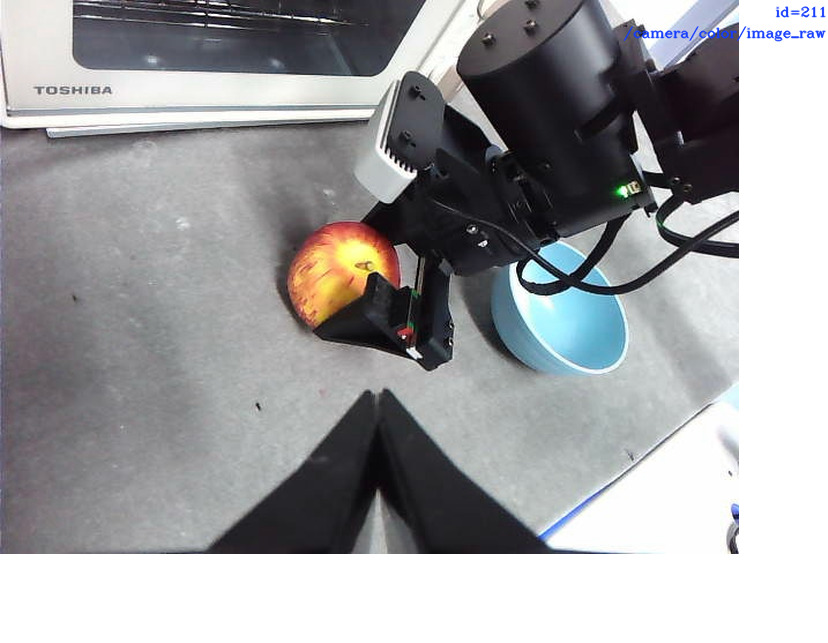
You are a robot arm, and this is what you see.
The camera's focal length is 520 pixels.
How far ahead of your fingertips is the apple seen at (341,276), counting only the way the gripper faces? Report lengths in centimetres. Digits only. 20.3
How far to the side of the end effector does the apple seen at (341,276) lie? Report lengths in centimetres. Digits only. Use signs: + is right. -2.4
